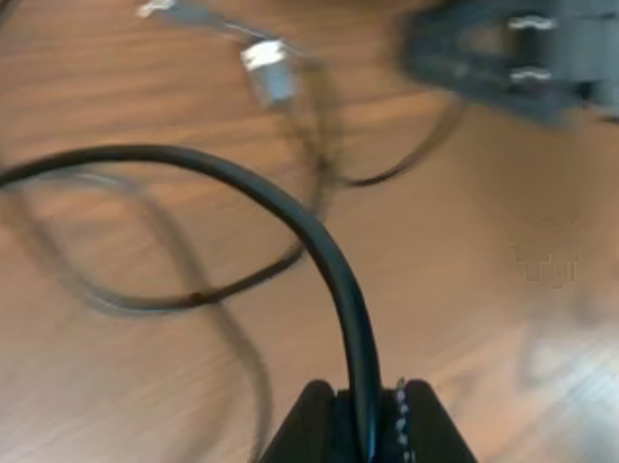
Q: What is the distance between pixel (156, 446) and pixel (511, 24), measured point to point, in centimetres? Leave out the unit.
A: 25.4
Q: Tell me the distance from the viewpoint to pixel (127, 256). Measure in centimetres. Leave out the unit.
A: 32.0
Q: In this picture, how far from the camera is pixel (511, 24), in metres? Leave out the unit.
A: 0.252
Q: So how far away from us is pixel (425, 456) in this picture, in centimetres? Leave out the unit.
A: 7.0
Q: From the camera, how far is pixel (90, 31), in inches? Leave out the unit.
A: 12.7
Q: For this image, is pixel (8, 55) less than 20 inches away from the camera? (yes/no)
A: yes
